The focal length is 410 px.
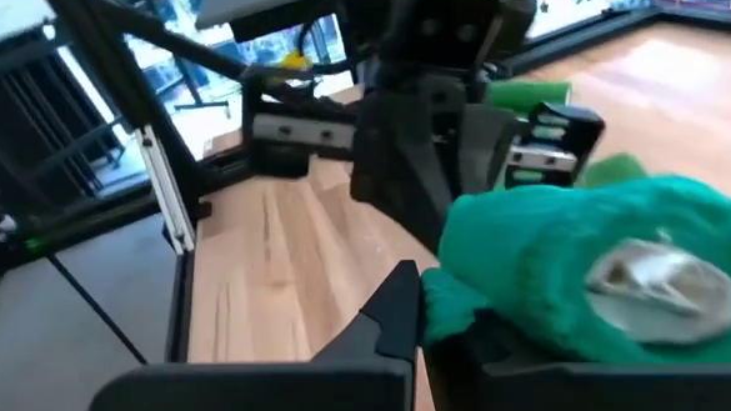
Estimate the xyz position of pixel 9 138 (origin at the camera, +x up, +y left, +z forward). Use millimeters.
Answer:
(330, 1741, 2032)

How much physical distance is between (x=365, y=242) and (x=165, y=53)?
1.223 ft

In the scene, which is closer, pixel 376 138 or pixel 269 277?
pixel 376 138

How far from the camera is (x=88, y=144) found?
2.462 m

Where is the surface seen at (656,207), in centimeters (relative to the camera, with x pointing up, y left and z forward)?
(0.0, -5.1, 6.8)

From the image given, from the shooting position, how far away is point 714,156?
0.359 metres

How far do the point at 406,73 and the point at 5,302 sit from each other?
230.2cm

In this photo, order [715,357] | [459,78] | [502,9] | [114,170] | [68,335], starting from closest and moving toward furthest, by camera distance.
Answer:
1. [715,357]
2. [502,9]
3. [459,78]
4. [68,335]
5. [114,170]

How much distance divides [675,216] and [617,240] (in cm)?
1.1

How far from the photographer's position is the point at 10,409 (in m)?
1.314

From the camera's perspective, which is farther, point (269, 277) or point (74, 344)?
point (74, 344)

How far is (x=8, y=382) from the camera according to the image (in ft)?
4.621

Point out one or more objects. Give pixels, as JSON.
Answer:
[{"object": "rolled bandage", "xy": [599, 276]}]

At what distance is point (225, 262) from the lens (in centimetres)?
41.4

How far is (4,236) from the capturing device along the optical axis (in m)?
0.501

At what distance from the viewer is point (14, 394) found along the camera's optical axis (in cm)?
136.0

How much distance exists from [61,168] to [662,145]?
8.942 ft

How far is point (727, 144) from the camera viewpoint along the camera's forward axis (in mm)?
366
